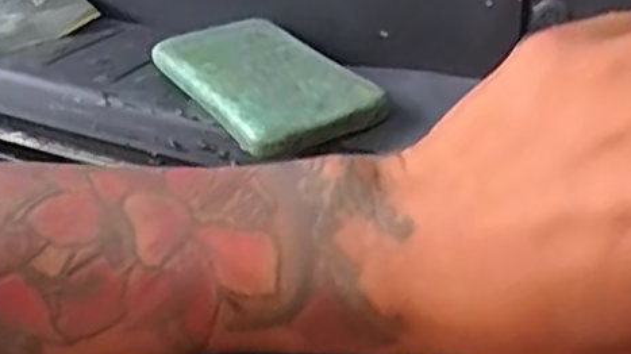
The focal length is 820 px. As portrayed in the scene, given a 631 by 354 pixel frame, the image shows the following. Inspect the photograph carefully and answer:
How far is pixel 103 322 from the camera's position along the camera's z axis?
0.715ft

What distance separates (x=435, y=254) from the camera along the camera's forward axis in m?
0.21

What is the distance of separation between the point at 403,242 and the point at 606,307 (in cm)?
5.1

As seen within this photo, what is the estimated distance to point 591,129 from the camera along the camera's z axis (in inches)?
7.88

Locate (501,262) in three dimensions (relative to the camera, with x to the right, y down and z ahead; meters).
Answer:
(0.045, 0.021, 0.201)

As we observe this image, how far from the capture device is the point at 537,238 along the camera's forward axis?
198 mm

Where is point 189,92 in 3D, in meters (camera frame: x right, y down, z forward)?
(-0.051, -0.035, 0.334)

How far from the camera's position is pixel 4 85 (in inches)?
14.79

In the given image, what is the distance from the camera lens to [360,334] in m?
0.22

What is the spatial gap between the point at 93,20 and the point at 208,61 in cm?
10.4

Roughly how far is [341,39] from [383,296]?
0.19 meters

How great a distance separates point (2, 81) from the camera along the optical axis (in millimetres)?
376

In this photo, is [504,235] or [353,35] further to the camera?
[353,35]

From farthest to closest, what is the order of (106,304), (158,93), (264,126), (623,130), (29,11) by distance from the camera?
(29,11) > (158,93) > (264,126) > (106,304) > (623,130)

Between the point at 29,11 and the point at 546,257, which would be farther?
the point at 29,11

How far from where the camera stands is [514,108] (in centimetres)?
21.8

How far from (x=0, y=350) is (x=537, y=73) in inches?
6.29

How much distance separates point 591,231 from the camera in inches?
7.57

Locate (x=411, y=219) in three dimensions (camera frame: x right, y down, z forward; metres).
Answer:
(0.025, 0.011, 0.216)

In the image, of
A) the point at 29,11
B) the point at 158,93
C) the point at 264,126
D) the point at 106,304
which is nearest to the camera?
the point at 106,304

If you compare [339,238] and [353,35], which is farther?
[353,35]

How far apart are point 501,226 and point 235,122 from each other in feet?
0.42
